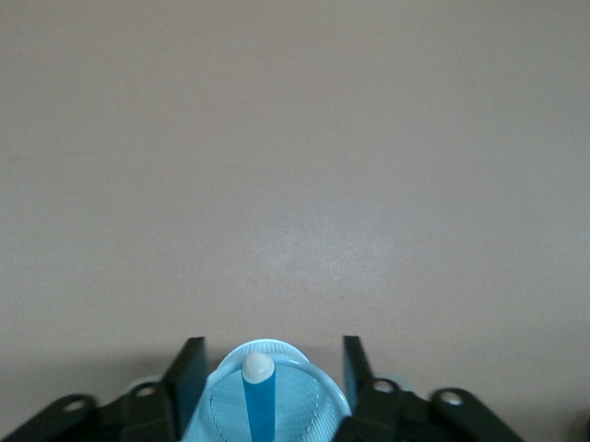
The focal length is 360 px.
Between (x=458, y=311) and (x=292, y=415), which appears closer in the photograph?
(x=292, y=415)

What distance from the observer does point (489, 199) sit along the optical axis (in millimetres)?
309

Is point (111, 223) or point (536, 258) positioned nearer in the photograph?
point (111, 223)

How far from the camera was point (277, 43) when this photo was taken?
1.069 feet

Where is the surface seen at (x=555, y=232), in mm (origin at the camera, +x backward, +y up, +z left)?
(-307, -9, -224)

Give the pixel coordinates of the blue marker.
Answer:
[259,405]

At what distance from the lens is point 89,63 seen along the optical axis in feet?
1.003

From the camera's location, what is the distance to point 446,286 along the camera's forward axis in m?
0.288

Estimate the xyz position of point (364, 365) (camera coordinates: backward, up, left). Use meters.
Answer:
(-0.130, -0.052, -0.025)

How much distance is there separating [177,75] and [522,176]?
31.9 centimetres

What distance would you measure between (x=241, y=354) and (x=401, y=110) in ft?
0.812

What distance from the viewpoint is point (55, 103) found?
295 millimetres

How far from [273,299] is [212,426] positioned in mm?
94

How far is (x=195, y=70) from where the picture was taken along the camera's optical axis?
12.31 inches

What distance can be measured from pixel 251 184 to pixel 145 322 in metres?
0.133

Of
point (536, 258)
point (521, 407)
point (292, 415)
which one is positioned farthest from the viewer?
point (536, 258)

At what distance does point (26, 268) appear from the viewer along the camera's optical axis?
26.5 centimetres

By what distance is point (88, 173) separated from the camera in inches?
11.21
